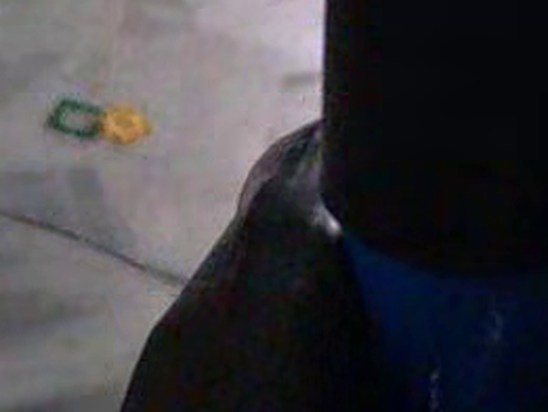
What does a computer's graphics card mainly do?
It processes and renders images for display on a screen.

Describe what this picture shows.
A blurry view of a pale surface with a small green and yellow item on it, partly blocked by large dark shapes and a dark blue area on the right.

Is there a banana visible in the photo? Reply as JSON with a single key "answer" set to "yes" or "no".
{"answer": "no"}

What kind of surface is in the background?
A pale, greyish surface with a dark line

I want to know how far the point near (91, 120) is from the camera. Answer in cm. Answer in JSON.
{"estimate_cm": 135.2}

